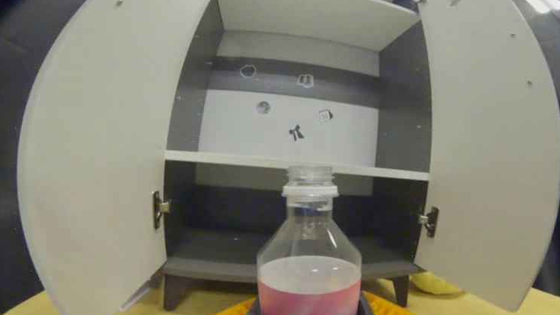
Taking depth into account, the cabinet seen at (301,128) and the bottle seen at (309,294) are 536 millimetres apart.
Looking at the cabinet seen at (301,128) and the bottle seen at (309,294), what sits nearer the lens is the bottle.
Between point (392,78) and point (137,189), the one more in the foreground is point (137,189).
Along the camera's viewing axis, point (268,232) is 541 millimetres out.
Point (283,42) has a depth from the camera of 609 millimetres.
Looking at point (446,114) and point (351,288), the one further back is point (446,114).
Point (212,194) has a depth from the camera of 542 millimetres.
The straight-line distance between point (212,194) and point (392,78) is 555 millimetres.
